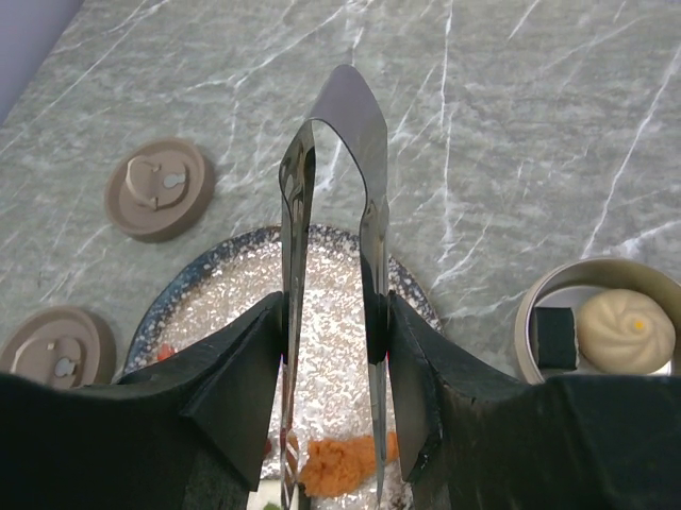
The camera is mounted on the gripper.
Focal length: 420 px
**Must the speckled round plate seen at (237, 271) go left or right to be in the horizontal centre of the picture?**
right

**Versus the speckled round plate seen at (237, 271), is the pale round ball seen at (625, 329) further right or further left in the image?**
right

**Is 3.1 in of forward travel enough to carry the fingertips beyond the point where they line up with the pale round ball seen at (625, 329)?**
Yep.

